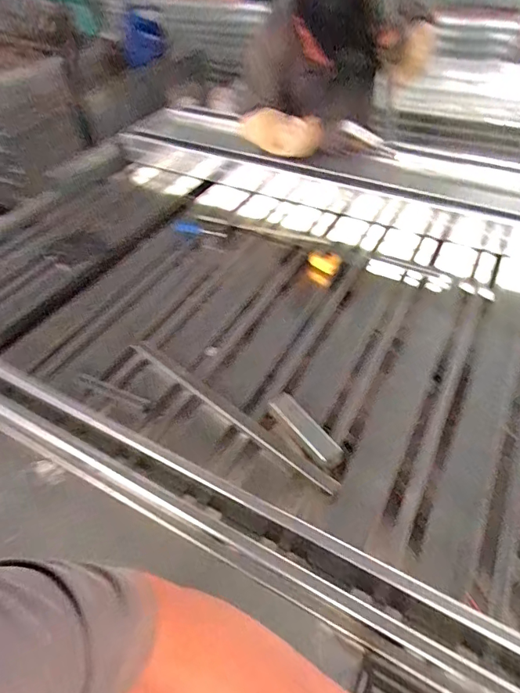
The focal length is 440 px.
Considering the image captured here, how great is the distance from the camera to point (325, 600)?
1.981 feet

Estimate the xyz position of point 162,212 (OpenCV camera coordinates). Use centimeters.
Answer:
(-37.7, -51.9, 168.3)

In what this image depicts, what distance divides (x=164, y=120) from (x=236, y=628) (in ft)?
6.78

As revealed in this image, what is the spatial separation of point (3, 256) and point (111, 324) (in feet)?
1.24

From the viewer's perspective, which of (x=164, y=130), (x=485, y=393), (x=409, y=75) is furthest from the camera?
(x=164, y=130)

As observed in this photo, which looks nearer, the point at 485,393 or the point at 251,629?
the point at 251,629

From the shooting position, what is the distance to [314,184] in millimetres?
1547

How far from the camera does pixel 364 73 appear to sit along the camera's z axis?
1521 millimetres

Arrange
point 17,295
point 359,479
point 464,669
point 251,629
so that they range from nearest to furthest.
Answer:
point 251,629 → point 464,669 → point 359,479 → point 17,295

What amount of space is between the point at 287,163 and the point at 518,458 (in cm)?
118.7

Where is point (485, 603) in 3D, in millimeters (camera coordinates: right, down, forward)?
(342, 389, 659)

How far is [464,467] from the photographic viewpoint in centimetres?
80.7

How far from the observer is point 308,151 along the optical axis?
4.926 feet

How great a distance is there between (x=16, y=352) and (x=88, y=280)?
32.0cm

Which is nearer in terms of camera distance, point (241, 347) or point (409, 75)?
point (241, 347)

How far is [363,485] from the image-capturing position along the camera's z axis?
0.79 m

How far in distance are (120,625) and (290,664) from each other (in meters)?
0.14

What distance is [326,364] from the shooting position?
100.7cm

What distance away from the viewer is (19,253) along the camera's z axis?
3.928ft

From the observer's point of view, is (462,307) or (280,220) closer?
(462,307)

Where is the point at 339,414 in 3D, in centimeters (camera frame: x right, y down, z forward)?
(16.4, 14.0, 89.7)

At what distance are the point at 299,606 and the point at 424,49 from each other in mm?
1859

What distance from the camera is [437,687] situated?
527mm
